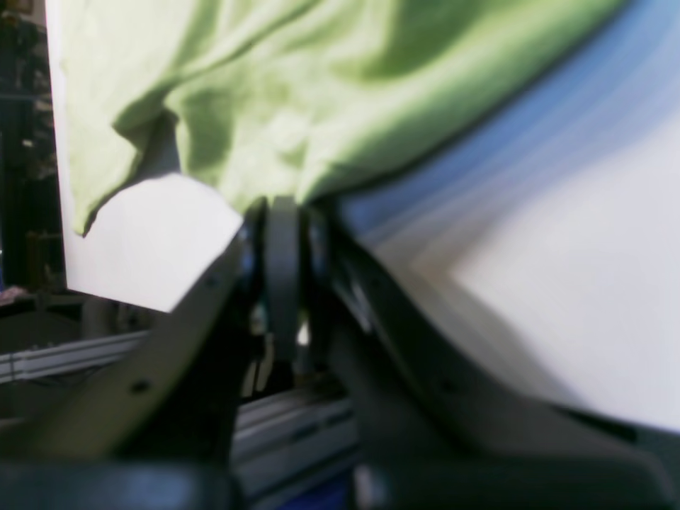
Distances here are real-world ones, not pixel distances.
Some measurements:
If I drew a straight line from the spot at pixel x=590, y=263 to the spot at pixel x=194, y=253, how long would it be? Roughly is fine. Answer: 8 inches
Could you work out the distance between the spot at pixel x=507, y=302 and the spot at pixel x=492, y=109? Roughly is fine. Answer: 2 inches
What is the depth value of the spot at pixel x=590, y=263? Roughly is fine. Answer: 3 inches
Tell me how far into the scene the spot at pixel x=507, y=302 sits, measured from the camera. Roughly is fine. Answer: 4 inches
